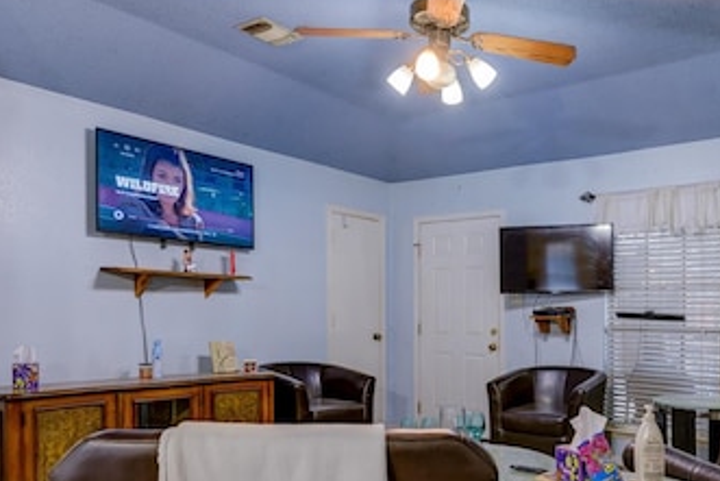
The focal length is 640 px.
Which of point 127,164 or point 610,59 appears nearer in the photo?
point 610,59

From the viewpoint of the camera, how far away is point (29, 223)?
4.31 metres

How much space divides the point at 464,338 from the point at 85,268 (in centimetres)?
302

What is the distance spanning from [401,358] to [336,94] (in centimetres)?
265

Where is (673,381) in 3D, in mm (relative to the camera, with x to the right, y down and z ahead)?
(2354, 1055, 4413)

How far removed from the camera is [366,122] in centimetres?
535

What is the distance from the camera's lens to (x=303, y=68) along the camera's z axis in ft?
14.7

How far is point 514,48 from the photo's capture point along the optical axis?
2.88 meters

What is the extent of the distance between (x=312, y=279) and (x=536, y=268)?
1960 mm

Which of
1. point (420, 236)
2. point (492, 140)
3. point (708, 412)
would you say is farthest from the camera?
point (420, 236)

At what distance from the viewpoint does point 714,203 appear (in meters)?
4.34

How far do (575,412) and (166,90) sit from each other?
135 inches

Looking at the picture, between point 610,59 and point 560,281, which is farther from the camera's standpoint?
point 560,281

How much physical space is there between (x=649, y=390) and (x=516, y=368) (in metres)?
1.18

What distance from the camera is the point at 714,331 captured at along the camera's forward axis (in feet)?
14.0

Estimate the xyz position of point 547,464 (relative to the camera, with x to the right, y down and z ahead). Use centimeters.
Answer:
(79, 95, 254)

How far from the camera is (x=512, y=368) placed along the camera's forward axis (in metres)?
5.39

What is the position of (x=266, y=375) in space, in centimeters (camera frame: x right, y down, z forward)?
(-65, 100, 479)

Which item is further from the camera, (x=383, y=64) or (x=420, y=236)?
(x=420, y=236)

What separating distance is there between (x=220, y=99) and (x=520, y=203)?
252 cm

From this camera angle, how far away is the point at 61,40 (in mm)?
4026

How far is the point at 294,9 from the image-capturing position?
11.8 ft

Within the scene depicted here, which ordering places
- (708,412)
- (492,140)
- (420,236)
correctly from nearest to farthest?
(708,412)
(492,140)
(420,236)
